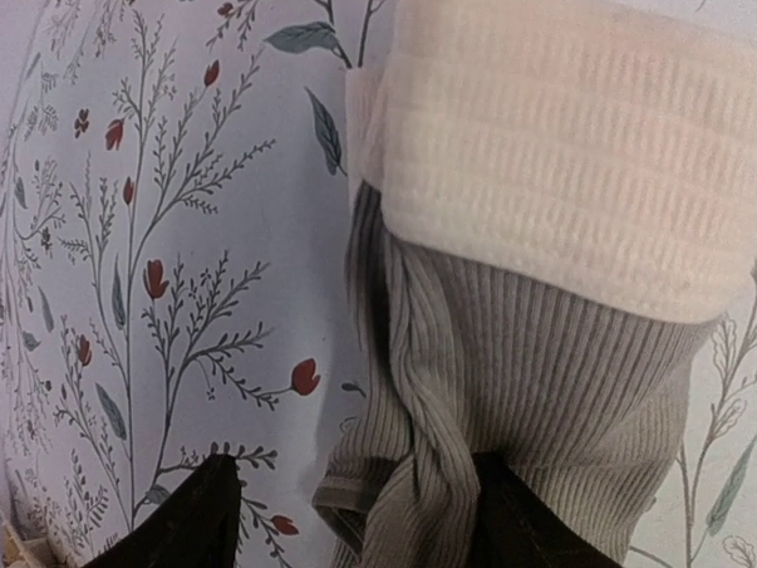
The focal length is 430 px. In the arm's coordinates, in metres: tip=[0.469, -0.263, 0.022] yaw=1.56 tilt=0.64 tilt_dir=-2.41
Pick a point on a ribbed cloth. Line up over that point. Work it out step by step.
Ribbed cloth: at (563, 137)
Spot straight below the gripper: (355, 475)
Gap right in the picture ~ 0.044 m
Gap up in the picture ~ 0.064 m
Picture right, in the arm's axes = (cos(yaw), sin(yaw)) = (cos(1.56), sin(1.56)) = (0.011, 1.000)
Picture up, in the arm's axes = (-sin(yaw), cos(yaw)) = (-1.000, 0.011)
Move = gap right * picture right + gap up * picture up = 0.044 * (0.011, 1.000) + 0.064 * (-1.000, 0.011) = (-0.064, 0.045) m
New position = tip + move = (0.469, -0.263) + (-0.064, 0.045) = (0.405, -0.218) m
Distance to move = sqrt((-0.064)**2 + 0.045**2) = 0.078 m
Lined up already (within 0.02 m)? 0.078 >= 0.02, so no
